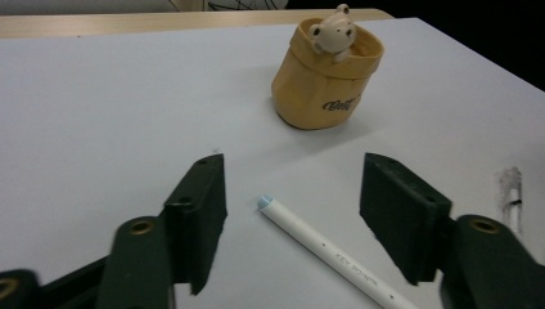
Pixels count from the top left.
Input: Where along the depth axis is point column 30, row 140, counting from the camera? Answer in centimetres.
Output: ~19.5 cm.
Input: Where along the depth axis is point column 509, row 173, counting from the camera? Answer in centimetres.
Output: ~26.9 cm.
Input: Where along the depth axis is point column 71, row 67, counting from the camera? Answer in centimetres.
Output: ~25.7 cm.
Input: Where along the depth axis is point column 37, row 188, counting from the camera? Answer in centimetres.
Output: ~17.3 cm.
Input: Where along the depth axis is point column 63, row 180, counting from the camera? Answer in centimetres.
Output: ~18.0 cm.
